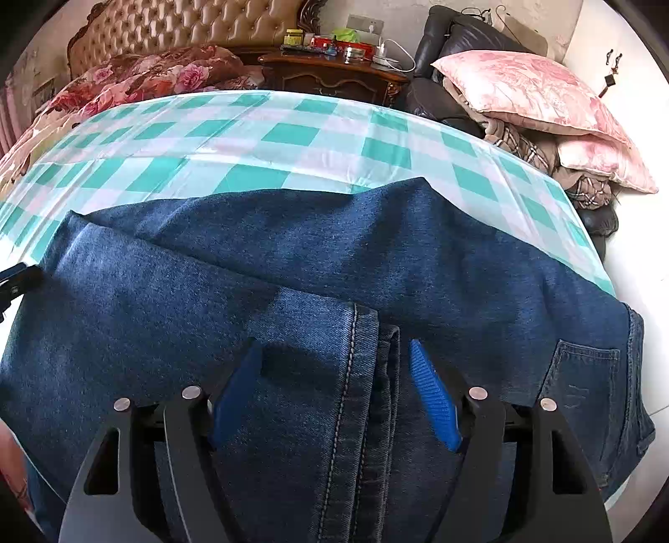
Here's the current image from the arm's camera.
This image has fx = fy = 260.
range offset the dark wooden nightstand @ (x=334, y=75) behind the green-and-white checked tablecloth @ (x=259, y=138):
0.49 metres.
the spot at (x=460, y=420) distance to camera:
0.06 metres.
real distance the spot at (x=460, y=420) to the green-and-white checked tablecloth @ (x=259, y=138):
0.30 metres.
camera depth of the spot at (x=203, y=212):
0.15 metres.
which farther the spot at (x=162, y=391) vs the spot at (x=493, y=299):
The spot at (x=493, y=299).
